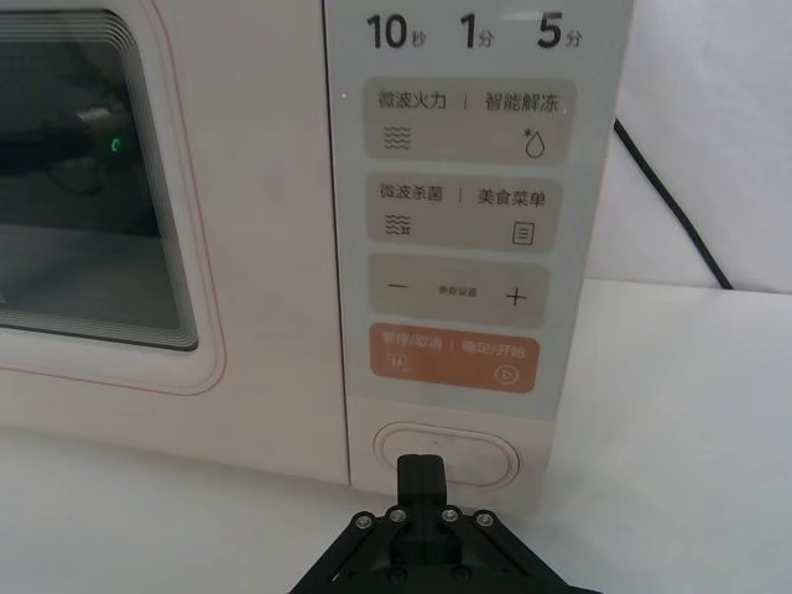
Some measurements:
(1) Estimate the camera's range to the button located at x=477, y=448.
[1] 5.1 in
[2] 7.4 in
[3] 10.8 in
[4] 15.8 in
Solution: [2] 7.4 in
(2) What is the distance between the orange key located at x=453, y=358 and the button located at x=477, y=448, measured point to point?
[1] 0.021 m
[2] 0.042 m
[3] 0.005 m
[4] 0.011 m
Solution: [2] 0.042 m
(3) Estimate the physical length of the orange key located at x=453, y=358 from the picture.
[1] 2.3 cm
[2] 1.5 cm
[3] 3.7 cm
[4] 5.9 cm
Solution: [4] 5.9 cm
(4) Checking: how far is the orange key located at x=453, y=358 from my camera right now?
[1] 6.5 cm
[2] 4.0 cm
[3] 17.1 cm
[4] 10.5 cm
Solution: [3] 17.1 cm
